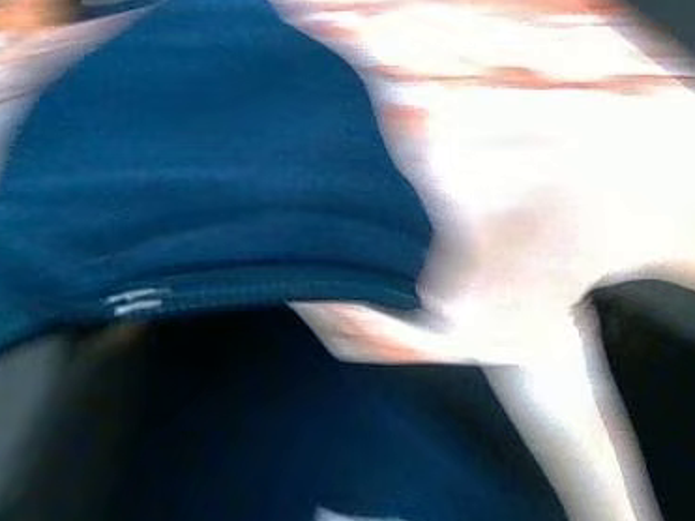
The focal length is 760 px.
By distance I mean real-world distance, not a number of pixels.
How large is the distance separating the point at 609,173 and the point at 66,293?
253 mm

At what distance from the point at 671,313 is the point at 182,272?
5.5 cm

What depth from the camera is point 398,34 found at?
0.492m

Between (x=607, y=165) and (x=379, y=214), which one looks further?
(x=607, y=165)

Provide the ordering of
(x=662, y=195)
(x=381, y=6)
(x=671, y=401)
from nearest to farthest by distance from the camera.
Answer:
1. (x=671, y=401)
2. (x=662, y=195)
3. (x=381, y=6)

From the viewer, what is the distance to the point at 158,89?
120 millimetres

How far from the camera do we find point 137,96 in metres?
0.118

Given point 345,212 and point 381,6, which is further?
point 381,6

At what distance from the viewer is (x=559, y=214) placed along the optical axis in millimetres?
275

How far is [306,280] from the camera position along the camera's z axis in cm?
9.1

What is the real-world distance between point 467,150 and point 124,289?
269 millimetres

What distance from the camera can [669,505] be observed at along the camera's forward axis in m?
0.087

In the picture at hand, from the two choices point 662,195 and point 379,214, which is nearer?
point 379,214

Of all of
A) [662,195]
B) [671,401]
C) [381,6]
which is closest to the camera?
[671,401]

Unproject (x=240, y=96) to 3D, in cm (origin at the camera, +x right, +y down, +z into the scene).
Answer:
(-1.7, -2.6, 12.1)

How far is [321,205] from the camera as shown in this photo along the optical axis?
100 millimetres

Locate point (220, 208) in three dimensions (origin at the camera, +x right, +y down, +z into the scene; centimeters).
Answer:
(-1.6, -0.6, 9.6)

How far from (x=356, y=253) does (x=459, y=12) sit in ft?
1.459

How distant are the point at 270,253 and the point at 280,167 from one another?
0.018m

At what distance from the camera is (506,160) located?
31.9cm

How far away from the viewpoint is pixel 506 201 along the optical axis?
290mm

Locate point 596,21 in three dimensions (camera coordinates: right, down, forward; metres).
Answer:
(0.138, -0.133, 0.435)

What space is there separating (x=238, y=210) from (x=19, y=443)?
0.145 ft
